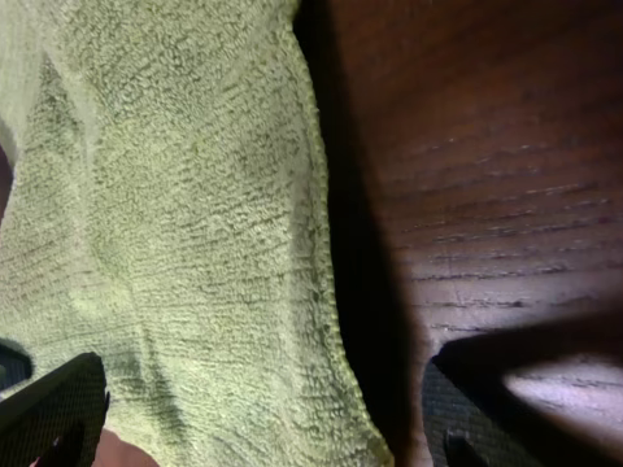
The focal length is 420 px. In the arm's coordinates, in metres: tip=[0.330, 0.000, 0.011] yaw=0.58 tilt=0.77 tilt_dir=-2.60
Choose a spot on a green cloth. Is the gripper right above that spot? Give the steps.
Green cloth: at (143, 96)
Spot straight below the gripper: (307, 351)
Error right in the picture ≈ -0.077 m
Error up in the picture ≈ 0.056 m
Picture right, in the arm's axes = (cos(yaw), sin(yaw)) = (cos(0.58), sin(0.58)) = (0.836, 0.548)
Picture up, in the arm's axes = (-sin(yaw), cos(yaw)) = (-0.548, 0.836)
Move = error right × picture right + error up × picture up = -0.077 × (0.836, 0.548) + 0.056 × (-0.548, 0.836) = (-0.095, 0.005) m
Goal = tip + move = (0.330, 0.000) + (-0.095, 0.005) = (0.235, 0.005) m
Length of the move = √((-0.095)² + 0.005²) = 0.095 m
Lined up (within 0.02 m)? 0.095 ≥ 0.02, so no
